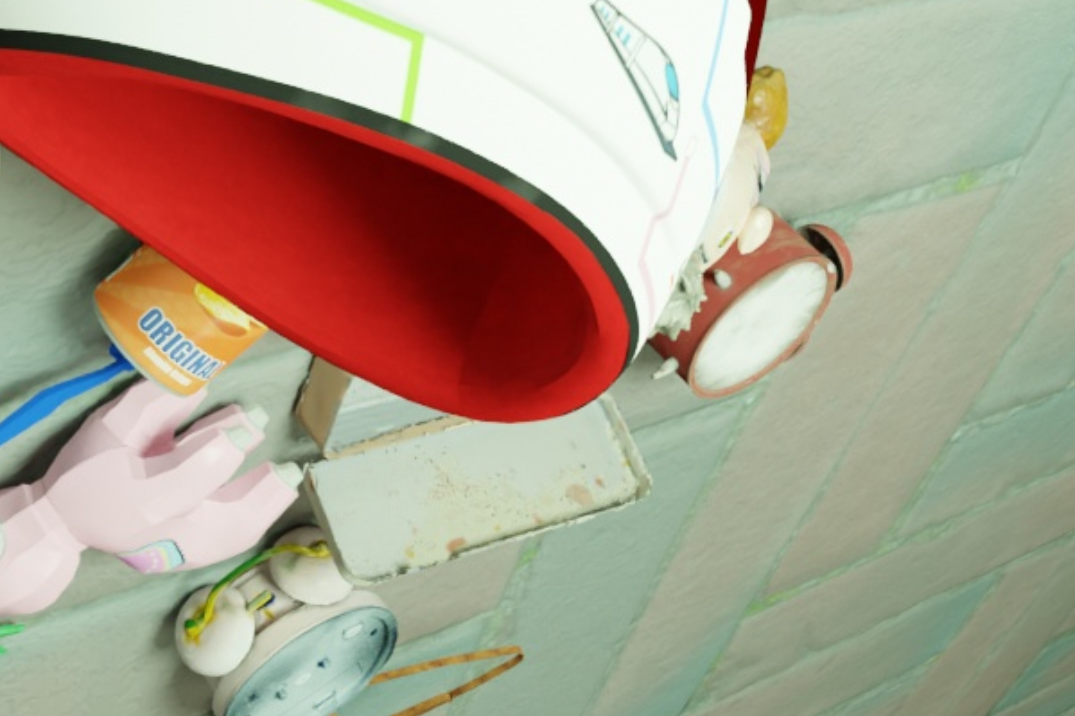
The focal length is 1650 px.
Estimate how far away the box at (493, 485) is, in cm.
88.9
